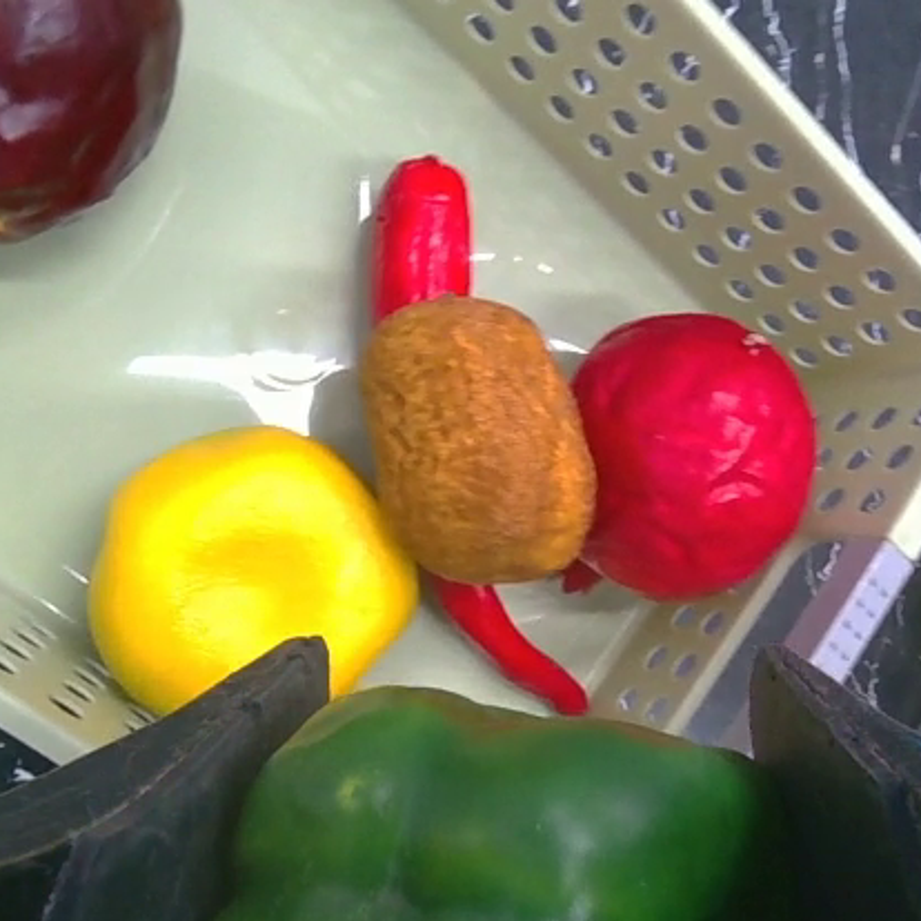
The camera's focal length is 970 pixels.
Q1. In a selfie-style mirrored version of this photo, is the red fruit seen at [699, 446] on the right side?
A1. no

Q2. Someone behind the camera has a finger on the green pepper seen at [492, 888]. Should I tell them to slide it left or right to reach the red fruit seen at [699, 446]?
A2. right

Q3. Zoomed in at the top of this image and scrolling down, which of the red fruit seen at [699, 446] or the green pepper seen at [492, 888] comes into view first?
A3. the red fruit

Q4. Switching sharp focus from the green pepper seen at [492, 888] to the red fruit seen at [699, 446], should the focus distance move farther or nearer?
A4. farther

Q5. If each object's y is its pixel distance from the top edge of the image, which is nearer zero, the red fruit seen at [699, 446] or the chili seen at [421, 223]?
A5. the chili

Q6. Which has less clearance from the photo's bottom edge, the brown kiwi or the chili seen at [421, 223]?
A6. the brown kiwi

